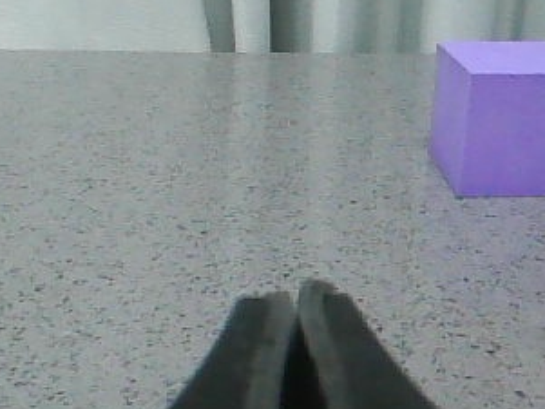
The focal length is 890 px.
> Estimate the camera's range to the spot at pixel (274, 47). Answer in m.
0.680 m
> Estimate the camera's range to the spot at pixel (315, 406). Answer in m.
0.096 m
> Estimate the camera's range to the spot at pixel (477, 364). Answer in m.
0.286 m
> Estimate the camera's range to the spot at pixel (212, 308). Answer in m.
0.317 m
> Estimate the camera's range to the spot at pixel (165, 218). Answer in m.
0.384 m
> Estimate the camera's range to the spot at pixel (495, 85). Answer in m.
0.385 m
